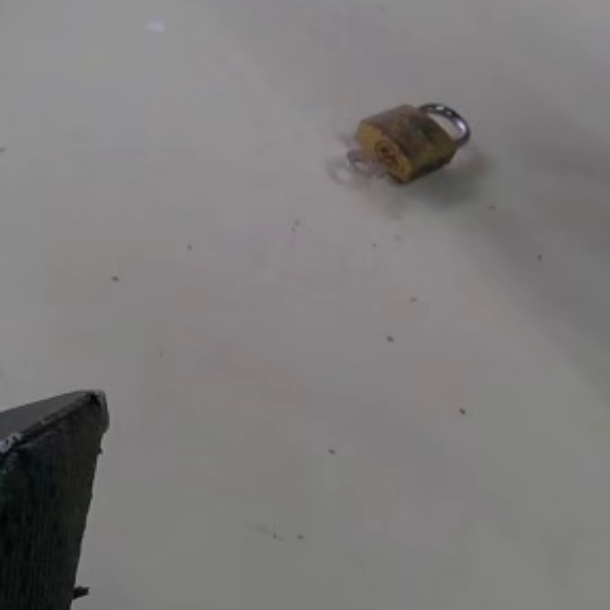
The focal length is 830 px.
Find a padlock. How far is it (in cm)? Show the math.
Position in the image: (409, 139)
Opposite edges: (396, 107), (420, 177)
Size in the image = √((420 - 396)² + (177 - 107)²) = 74 px
True size ≈ 2.3 cm
Depth = focal length · true size / size in the image = 830 · 2.3 / 74 = 25.8 cm
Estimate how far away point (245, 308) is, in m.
0.201
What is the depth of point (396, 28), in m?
0.303
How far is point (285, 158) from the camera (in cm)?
23.9
